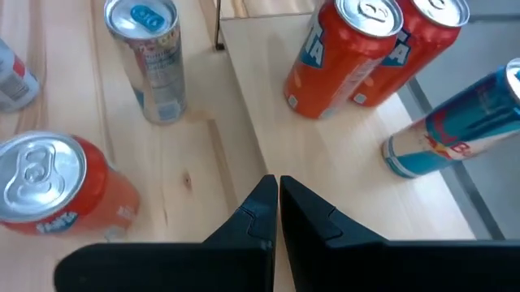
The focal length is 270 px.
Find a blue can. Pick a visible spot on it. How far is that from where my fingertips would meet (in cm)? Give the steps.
Where the fingertips would meet: at (284, 188), depth ≈ 10.9 cm
Blue can: at (455, 129), depth ≈ 20.8 cm
Ahead = object depth - fingertip depth = 20.8 - 10.9 = 9.9 cm
Right of the fingertips ≈ 14.6 cm
Down from the fingertips ≈ -2.9 cm
Total distance = sqrt(ahead^2 + right^2 + down^2) = sqrt(9.9^2 + 14.6^2 + (-2.9)^2) = 17.9 cm
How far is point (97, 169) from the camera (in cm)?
16.7
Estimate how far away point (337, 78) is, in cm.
22.4
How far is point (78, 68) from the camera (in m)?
0.313
